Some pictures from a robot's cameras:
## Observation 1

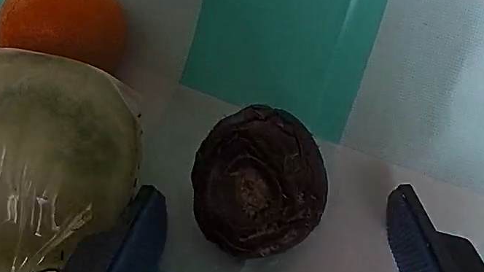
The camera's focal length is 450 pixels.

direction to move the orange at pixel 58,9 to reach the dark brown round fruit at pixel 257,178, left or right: right
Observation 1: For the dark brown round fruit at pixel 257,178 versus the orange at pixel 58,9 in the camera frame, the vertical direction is down.
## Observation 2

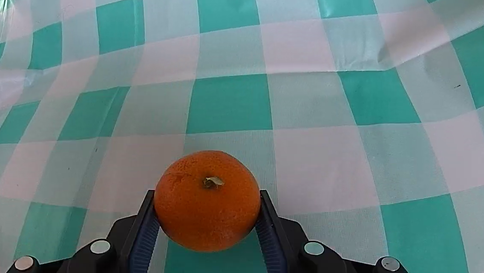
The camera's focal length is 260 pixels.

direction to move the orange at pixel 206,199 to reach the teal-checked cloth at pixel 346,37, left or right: right
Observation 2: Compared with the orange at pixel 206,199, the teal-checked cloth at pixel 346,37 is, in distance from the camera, farther.
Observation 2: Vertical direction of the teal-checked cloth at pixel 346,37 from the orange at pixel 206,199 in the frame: up
